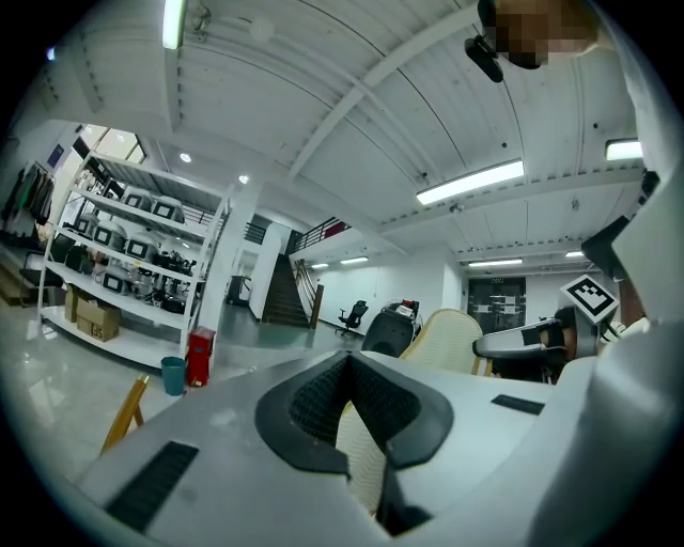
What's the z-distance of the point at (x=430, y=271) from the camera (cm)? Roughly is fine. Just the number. 345
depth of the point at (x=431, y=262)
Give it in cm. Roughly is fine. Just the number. 349
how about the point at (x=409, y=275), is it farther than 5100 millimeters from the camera no
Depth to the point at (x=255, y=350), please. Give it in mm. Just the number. 1857
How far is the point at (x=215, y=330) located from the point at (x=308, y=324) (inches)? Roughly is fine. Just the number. 119
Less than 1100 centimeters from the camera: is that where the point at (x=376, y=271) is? yes
